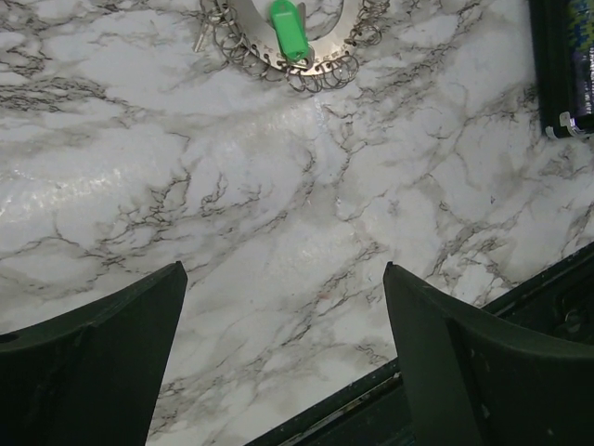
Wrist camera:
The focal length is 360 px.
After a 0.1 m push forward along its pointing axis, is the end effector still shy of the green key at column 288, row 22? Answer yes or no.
yes
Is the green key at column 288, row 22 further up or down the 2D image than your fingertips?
up
